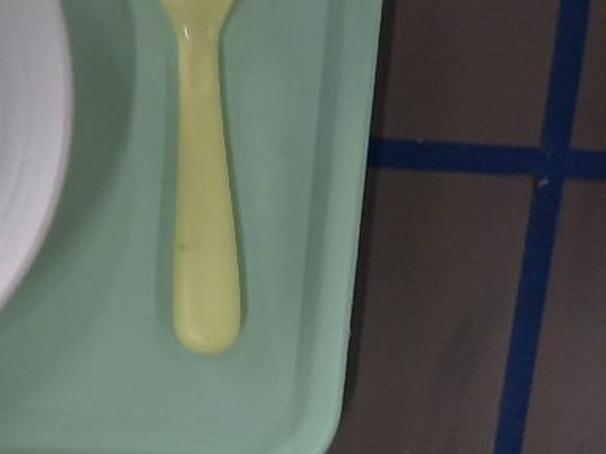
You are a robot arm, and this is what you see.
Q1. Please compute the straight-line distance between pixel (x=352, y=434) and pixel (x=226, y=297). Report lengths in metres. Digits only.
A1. 0.065

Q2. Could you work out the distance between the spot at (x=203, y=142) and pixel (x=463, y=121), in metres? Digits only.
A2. 0.084

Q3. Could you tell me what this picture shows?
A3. A yellow utensil lies on a pale green tray beside part of a white round dish, and the tray rests on a brownish surface marked with dark blue lines.

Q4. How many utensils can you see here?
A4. There is one utensil in view.

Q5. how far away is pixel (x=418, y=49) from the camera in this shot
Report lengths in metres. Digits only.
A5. 0.238

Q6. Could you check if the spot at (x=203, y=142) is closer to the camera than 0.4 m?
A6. Yes.

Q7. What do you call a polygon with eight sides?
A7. An octagon

